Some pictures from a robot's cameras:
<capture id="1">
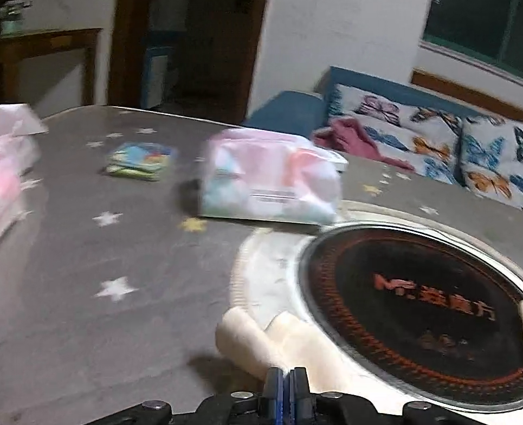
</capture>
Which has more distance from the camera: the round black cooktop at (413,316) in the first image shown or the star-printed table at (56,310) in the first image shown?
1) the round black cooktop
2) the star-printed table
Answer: 1)
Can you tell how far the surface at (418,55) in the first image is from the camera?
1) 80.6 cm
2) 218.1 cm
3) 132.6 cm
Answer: 2)
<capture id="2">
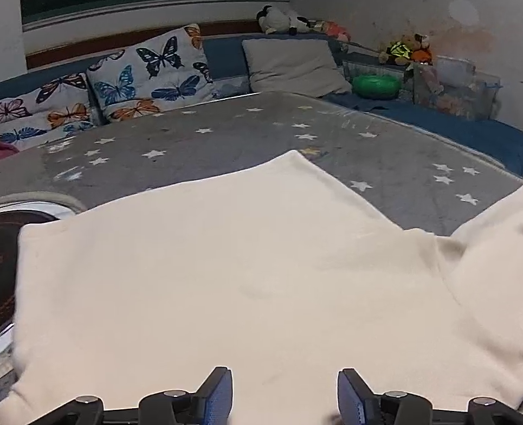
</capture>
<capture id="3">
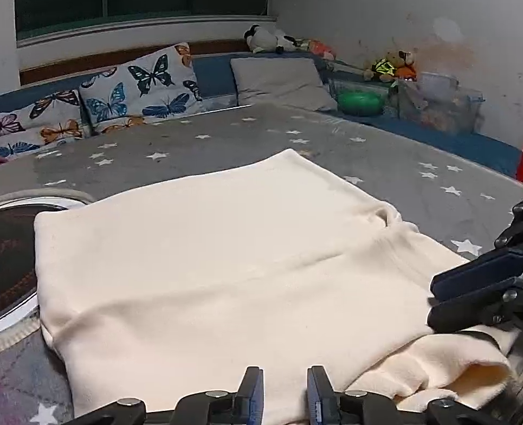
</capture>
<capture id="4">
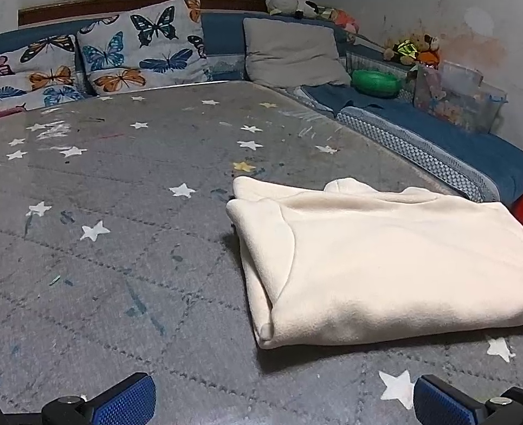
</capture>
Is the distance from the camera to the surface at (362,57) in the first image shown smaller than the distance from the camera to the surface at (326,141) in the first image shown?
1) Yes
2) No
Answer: 2)
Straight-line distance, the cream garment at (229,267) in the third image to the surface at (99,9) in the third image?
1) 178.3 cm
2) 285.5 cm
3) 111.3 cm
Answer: 2)
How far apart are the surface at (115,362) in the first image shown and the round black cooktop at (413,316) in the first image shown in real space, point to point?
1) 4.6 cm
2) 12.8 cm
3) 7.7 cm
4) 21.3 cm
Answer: 4)
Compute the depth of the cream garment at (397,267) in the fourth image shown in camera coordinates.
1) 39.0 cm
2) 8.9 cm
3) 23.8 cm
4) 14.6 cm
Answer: 3)
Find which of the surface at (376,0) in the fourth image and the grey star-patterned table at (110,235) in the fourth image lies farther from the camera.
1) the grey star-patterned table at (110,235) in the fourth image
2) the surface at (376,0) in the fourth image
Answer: 2)
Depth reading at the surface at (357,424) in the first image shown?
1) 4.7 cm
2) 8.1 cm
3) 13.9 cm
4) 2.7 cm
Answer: 2)
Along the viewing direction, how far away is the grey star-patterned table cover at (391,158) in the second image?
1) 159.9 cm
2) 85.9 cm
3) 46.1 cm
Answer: 3)
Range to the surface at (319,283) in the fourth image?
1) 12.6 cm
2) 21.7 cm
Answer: 2)
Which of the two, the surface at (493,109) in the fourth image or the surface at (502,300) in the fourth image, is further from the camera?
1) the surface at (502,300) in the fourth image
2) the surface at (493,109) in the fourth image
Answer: 2)
